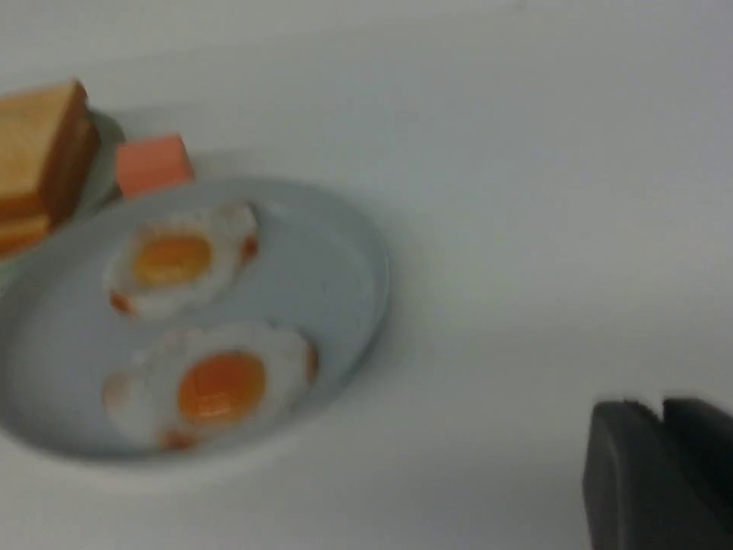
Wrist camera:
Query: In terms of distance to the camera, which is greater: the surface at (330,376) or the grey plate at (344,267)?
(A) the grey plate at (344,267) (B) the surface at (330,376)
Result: (A)
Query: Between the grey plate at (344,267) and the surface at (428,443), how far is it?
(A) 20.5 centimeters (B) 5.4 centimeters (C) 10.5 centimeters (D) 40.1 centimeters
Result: (C)
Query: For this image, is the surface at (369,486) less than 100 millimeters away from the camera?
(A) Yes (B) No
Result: (B)
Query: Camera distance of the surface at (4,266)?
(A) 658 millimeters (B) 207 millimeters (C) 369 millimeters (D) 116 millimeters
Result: (C)
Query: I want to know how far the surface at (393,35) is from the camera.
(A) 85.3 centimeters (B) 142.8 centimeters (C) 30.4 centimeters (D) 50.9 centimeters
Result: (D)
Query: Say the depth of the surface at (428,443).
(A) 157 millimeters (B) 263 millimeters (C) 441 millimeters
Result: (B)
